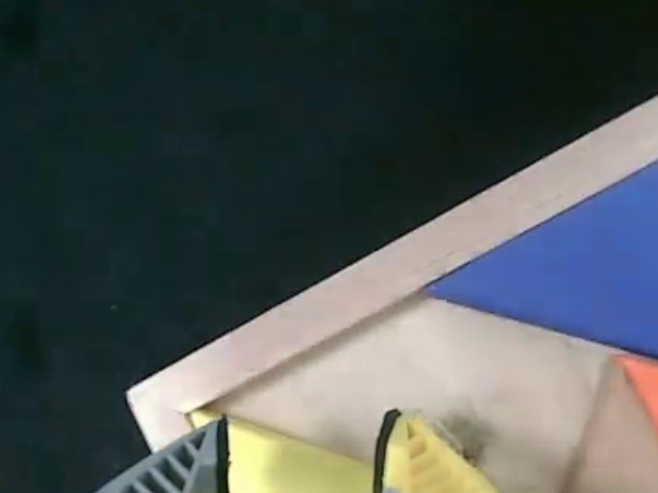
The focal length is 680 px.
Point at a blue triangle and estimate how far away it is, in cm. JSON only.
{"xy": [627, 271], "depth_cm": 13.0}
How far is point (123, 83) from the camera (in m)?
0.15
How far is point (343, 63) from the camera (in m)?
0.14
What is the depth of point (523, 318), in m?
0.13
